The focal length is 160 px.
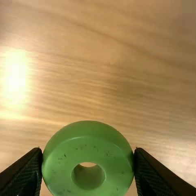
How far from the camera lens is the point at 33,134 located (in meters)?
0.192

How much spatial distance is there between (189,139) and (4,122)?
23.1cm

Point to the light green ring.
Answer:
[87,141]

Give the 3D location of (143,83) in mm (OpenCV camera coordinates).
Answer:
(50, -16, 178)

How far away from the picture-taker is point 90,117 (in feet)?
0.618

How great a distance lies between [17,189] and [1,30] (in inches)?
6.06

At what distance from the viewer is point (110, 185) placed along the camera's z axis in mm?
86

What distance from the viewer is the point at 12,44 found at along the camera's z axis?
0.518 feet

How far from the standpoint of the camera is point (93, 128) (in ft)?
0.275

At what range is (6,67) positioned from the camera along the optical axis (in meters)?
0.165

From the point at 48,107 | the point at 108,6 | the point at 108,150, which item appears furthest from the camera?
the point at 48,107

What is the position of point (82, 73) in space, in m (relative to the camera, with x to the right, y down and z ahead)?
(-0.017, -0.027, 0.171)

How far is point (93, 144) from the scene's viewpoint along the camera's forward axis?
3.11 inches

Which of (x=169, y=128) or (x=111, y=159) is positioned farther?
(x=169, y=128)

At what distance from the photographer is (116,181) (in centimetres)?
8.5

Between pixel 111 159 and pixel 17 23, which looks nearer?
pixel 111 159

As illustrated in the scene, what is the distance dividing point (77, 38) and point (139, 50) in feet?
0.212

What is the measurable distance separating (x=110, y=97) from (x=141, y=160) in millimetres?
106
